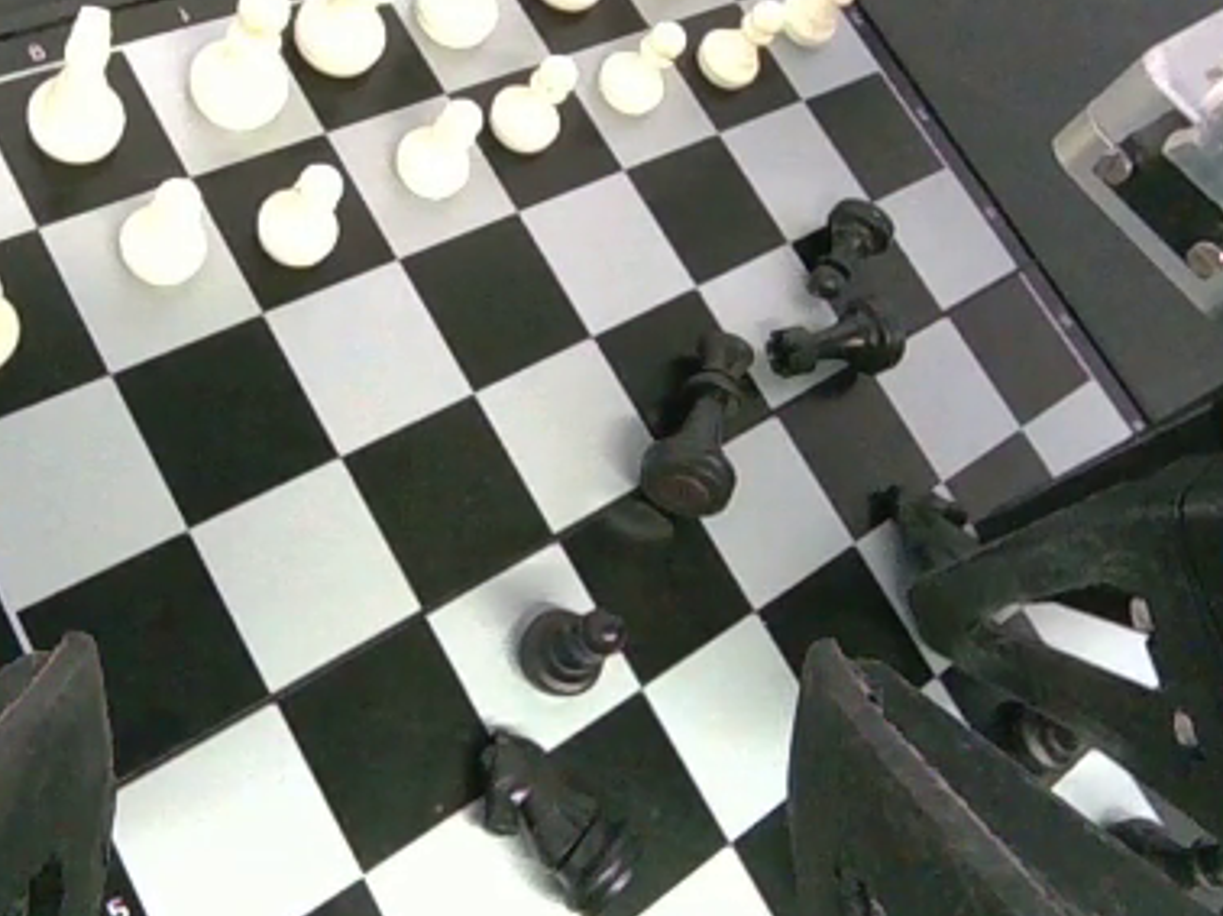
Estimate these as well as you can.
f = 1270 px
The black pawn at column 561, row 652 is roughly 0.7 in across.
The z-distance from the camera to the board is 9.1 in.
